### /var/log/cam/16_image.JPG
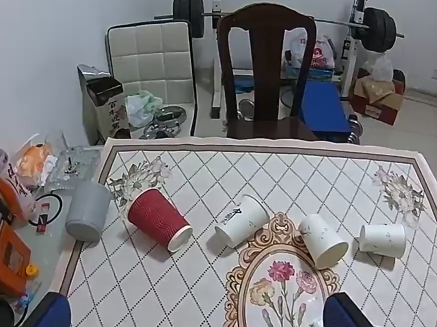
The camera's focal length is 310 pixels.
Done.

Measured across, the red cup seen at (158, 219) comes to 0.07 m.
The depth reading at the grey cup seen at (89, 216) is 0.57 m.
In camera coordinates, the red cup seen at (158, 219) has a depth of 0.56 m.
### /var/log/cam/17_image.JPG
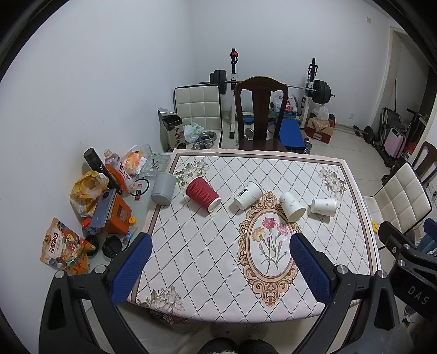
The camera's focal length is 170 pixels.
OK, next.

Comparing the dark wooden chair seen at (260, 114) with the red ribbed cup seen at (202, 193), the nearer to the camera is the red ribbed cup.
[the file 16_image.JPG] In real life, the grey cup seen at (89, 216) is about 0.13 m long.
